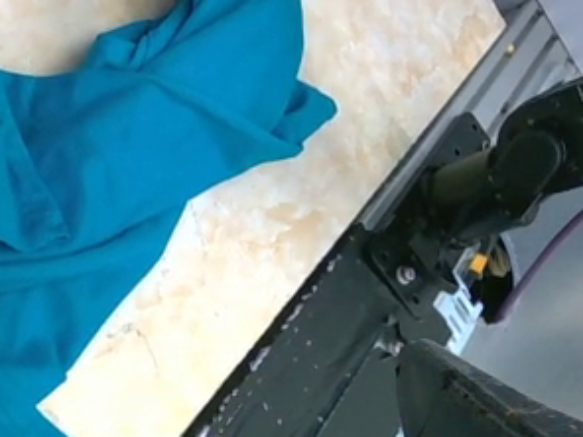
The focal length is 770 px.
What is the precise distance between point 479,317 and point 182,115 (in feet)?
1.06

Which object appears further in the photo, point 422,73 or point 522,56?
point 522,56

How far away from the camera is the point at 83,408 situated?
38.3cm

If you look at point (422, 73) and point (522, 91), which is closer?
point (422, 73)

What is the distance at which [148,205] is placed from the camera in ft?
1.34

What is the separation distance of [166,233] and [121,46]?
0.10m

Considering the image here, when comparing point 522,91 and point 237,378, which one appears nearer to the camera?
point 237,378

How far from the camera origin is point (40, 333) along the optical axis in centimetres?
36.4

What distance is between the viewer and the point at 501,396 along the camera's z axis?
0.12 m

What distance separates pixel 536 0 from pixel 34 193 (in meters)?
0.63

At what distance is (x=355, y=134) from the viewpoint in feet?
1.93

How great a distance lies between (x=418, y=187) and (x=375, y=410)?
0.575 ft

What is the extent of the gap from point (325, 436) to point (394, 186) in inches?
8.12

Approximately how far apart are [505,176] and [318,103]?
13.2 cm

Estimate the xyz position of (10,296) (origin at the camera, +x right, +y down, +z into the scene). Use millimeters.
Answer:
(-136, 38, 358)

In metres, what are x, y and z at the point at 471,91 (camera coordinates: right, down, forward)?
(0.154, -0.110, 0.712)

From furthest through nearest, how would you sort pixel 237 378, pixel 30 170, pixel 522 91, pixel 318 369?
pixel 522 91
pixel 318 369
pixel 237 378
pixel 30 170

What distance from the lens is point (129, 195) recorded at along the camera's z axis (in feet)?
1.30

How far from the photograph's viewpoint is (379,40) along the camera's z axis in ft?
2.10

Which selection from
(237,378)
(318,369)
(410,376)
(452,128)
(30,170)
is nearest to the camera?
(410,376)

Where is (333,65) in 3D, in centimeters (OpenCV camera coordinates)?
(3.0, -11.3, 59.4)

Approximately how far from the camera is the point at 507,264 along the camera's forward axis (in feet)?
2.17

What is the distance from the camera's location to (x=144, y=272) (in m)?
0.42
